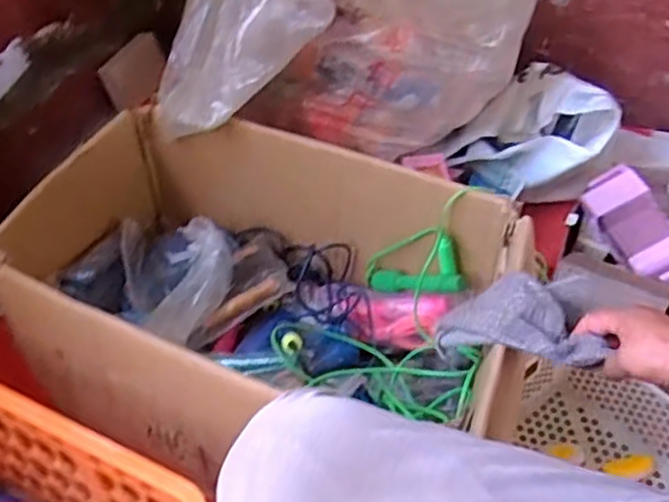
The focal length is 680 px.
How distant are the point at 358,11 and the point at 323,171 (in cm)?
21.9

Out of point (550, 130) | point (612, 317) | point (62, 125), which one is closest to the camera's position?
point (612, 317)

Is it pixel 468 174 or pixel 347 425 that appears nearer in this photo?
pixel 347 425

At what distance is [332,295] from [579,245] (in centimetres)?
40.9

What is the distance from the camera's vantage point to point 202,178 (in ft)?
3.16

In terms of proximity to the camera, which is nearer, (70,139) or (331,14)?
(331,14)

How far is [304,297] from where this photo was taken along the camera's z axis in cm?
94.2

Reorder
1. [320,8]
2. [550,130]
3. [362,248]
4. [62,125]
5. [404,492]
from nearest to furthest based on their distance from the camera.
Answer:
[404,492]
[320,8]
[362,248]
[550,130]
[62,125]

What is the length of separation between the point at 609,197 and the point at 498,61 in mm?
281

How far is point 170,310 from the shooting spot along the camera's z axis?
815 millimetres

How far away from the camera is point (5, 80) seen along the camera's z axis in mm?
1113

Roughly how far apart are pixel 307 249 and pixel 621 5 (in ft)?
2.19

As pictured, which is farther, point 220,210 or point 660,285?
point 220,210

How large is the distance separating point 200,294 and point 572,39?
0.80m

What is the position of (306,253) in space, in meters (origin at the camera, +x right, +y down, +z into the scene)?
(-0.039, 0.003, 0.955)

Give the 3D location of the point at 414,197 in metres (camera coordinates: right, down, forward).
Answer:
(0.096, -0.065, 0.827)

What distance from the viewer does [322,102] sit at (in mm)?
987

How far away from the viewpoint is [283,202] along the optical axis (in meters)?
0.95

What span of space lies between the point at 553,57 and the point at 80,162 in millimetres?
835

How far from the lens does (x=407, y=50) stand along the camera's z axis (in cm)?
90.1

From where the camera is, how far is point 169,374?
0.66 meters

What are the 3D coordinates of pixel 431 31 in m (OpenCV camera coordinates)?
(0.129, -0.291, 0.893)

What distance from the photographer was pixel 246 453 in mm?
410
